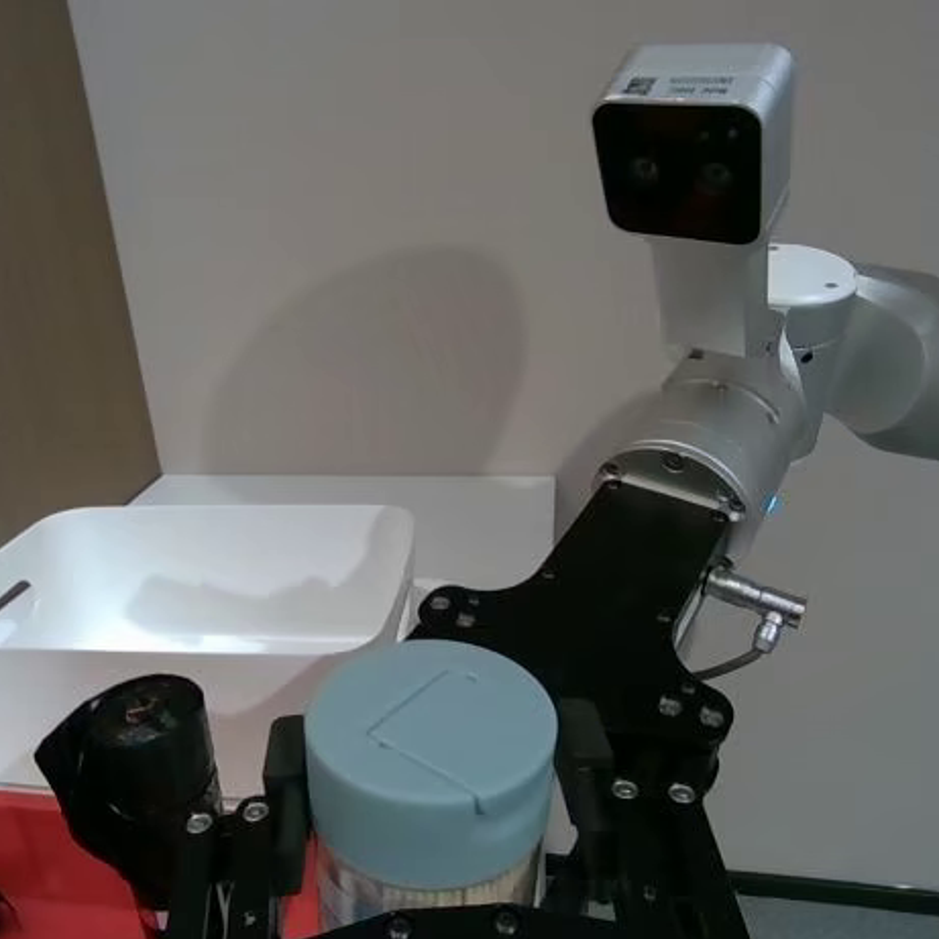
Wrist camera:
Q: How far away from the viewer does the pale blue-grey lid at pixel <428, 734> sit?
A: From where the picture was taken, the pale blue-grey lid at pixel <428, 734> is about 15.6 cm away.
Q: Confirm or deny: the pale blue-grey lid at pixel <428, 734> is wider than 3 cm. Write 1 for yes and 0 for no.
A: 1
